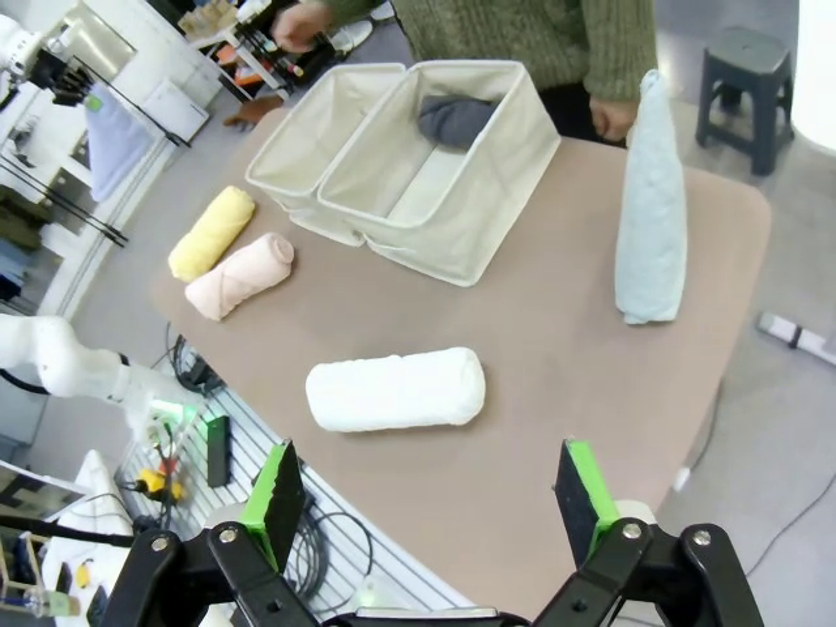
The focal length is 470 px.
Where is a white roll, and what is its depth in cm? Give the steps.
Pixel: (427, 388)
Edge pixels: (392, 357), (400, 428)
Span in pixels = √((400 - 392)² + (428 - 357)²) = 71 px
Physical span ≈ 8.3 cm
Distance from the camera = focal length · physical span / span in pixels = 470 · 8.3 / 71 = 54.9 cm
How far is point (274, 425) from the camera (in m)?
0.692
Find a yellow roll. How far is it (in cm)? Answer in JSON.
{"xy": [227, 214], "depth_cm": 90.0}
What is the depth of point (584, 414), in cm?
49.0
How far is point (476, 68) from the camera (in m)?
0.606
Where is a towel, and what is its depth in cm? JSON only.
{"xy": [254, 268], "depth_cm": 77.3}
